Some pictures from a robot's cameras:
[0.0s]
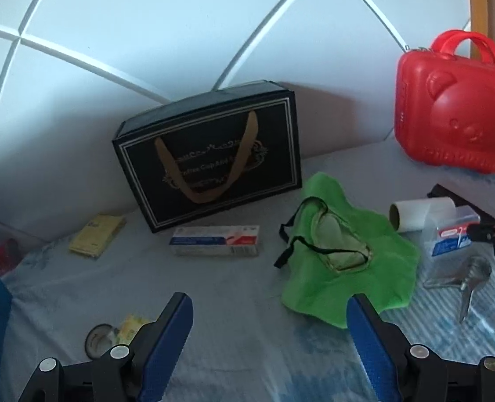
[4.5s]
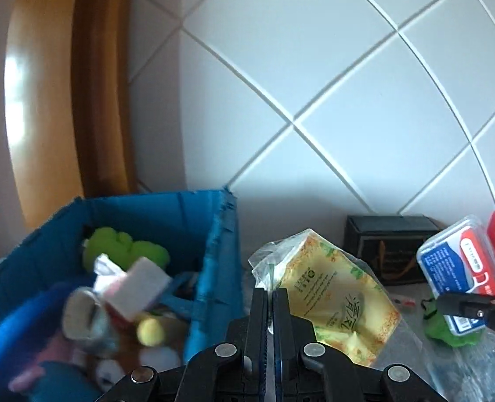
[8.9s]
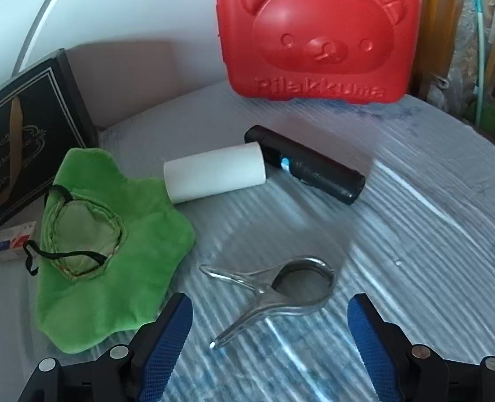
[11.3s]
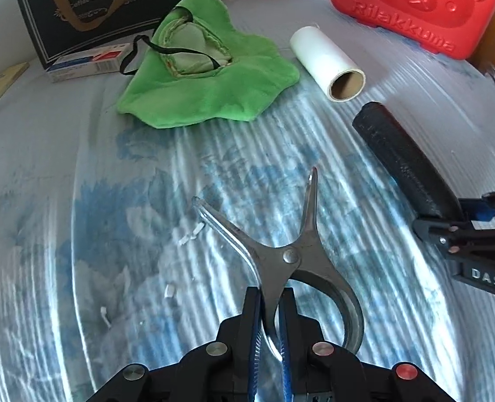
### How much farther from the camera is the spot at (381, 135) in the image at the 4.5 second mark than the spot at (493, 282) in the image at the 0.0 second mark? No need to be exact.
44 cm

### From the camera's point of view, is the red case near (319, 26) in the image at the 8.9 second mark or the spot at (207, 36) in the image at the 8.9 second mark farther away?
the spot at (207, 36) in the image at the 8.9 second mark

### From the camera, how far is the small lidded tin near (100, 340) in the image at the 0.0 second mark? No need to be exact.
27 cm

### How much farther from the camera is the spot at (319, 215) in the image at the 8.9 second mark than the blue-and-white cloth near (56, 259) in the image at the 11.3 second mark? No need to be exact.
9 cm

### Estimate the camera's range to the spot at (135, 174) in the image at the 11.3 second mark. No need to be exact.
21 cm

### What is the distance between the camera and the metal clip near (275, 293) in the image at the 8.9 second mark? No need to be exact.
19 cm

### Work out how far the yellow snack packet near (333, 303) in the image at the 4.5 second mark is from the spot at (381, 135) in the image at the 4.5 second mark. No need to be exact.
68 cm

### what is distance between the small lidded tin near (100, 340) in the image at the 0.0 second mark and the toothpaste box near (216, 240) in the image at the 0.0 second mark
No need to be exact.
21 cm

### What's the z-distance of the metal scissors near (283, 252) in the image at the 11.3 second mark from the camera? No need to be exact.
13 cm

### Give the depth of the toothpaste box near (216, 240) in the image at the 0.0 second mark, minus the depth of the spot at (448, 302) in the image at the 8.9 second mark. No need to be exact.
20 cm

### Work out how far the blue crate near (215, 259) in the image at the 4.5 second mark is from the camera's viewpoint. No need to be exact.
32 cm

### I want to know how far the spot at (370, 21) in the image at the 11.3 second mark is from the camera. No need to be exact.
37 cm

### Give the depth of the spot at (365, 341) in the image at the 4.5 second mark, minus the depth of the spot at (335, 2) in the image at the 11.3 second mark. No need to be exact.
-26 cm

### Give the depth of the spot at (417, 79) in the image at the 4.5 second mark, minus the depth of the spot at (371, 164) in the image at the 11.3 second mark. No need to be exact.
39 cm

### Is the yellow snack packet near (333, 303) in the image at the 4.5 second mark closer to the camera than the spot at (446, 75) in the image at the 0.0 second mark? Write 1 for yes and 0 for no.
1

